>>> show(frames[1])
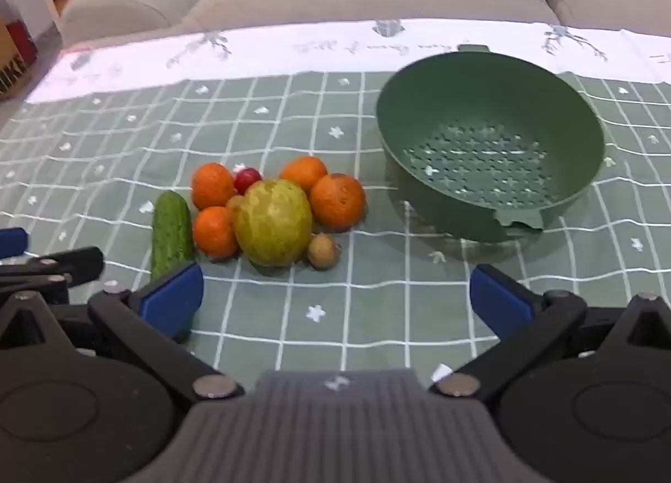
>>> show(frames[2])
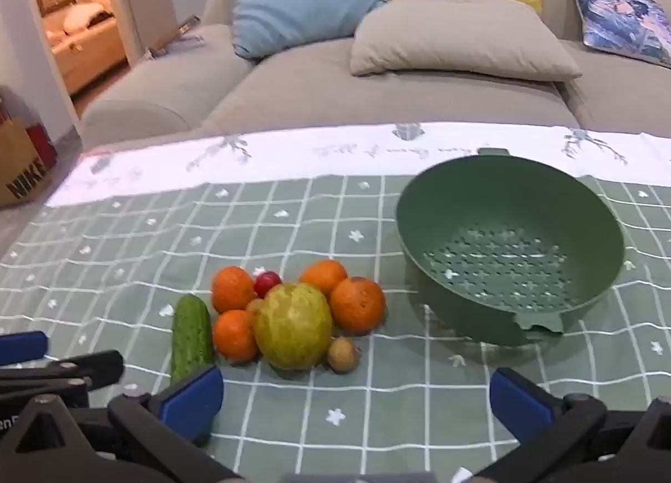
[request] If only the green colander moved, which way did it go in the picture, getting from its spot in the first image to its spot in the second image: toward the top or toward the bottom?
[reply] toward the bottom
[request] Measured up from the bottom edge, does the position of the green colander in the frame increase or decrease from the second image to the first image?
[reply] increase
